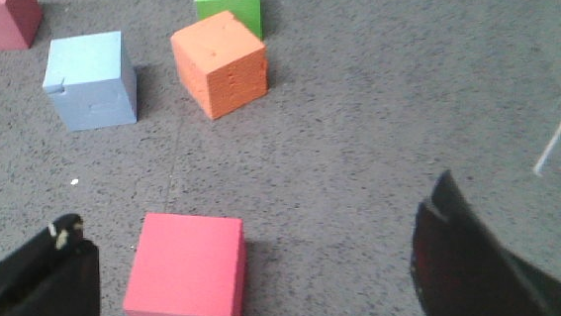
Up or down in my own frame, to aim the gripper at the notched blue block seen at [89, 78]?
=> down
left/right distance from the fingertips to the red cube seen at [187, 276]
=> 3.5 centimeters left
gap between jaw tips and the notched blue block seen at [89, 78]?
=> 31.7 centimeters
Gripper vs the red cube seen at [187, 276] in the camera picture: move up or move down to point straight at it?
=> down
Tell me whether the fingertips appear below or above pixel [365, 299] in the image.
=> above
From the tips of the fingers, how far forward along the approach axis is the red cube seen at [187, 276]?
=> 13.6 centimeters
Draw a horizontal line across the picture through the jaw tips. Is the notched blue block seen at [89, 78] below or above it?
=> above
